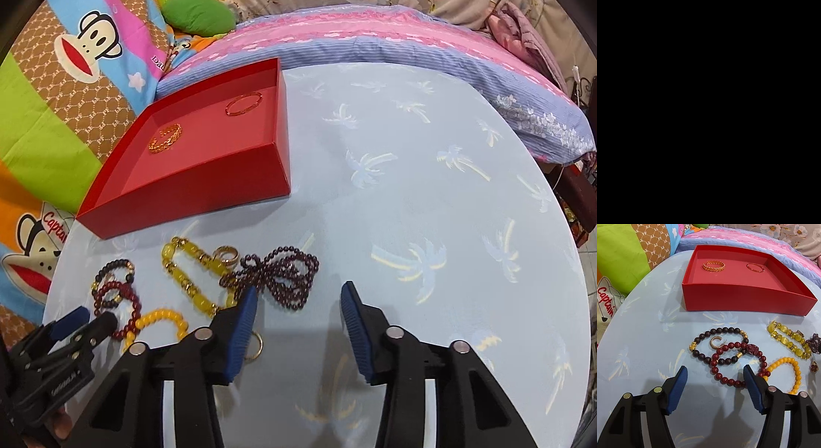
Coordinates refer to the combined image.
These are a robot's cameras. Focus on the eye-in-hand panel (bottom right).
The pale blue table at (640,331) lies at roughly fifteen centimetres from the camera.
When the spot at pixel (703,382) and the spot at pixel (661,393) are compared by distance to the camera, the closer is the spot at pixel (661,393).
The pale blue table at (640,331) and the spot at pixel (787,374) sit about twenty-two centimetres from each other.
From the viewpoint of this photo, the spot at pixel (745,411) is ten centimetres away.
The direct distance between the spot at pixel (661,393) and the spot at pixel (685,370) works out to four centimetres.
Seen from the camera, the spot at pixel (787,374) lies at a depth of twelve centimetres.
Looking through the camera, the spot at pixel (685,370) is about eleven centimetres away.
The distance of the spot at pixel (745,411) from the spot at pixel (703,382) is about six centimetres.
